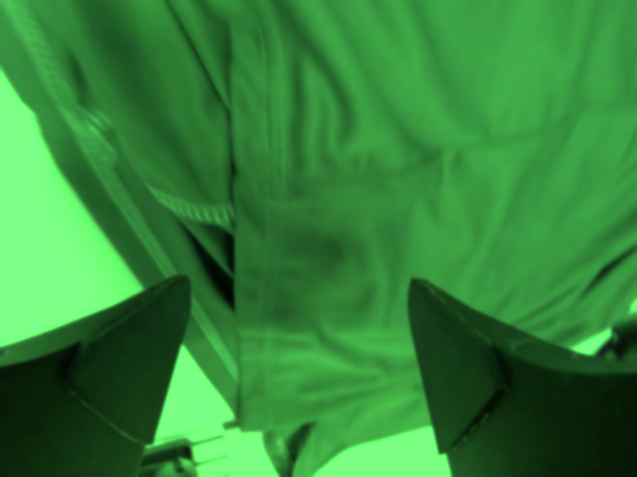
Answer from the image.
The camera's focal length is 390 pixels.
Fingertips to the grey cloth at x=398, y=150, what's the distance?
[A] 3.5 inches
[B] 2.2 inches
A
